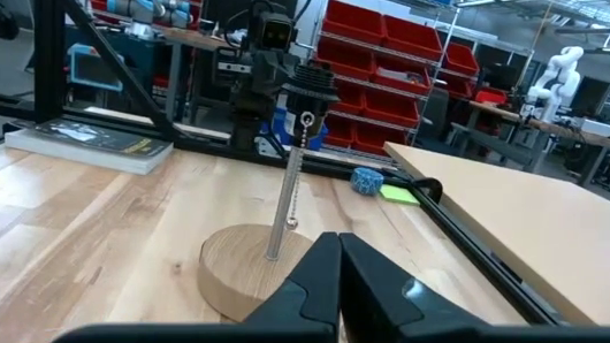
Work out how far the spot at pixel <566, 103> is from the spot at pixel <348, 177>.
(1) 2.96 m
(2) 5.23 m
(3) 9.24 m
1
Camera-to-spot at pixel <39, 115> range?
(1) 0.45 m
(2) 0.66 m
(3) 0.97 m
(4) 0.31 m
2
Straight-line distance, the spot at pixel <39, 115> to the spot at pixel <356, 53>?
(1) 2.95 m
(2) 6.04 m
1
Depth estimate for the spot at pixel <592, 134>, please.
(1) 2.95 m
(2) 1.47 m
1
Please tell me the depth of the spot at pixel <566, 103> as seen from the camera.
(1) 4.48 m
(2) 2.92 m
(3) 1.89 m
2
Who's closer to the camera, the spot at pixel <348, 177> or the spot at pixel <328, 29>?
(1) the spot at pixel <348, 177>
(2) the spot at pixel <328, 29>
1
